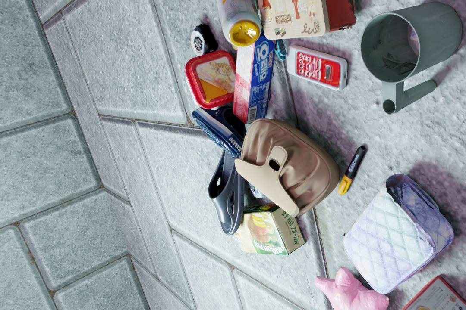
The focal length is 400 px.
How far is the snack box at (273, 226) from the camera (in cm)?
101.9
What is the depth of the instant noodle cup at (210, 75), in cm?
91.7
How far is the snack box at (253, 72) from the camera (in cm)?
81.6
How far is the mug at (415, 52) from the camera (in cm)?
50.3
